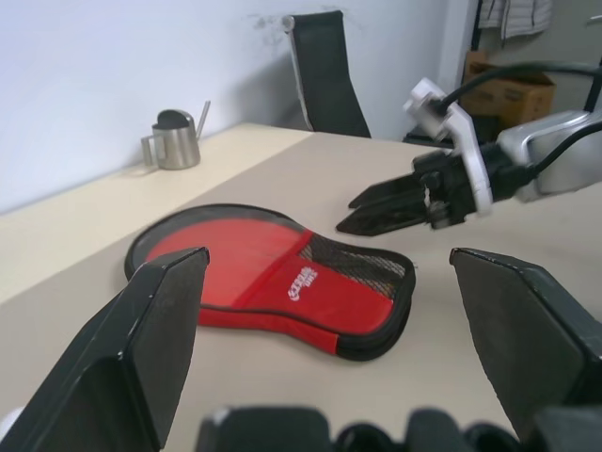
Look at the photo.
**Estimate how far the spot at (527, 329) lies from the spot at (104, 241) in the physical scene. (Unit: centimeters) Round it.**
48

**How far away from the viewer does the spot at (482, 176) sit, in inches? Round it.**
11

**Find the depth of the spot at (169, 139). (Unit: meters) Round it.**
0.69

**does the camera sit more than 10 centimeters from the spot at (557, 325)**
no

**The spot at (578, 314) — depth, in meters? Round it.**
0.06

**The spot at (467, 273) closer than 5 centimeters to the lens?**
no

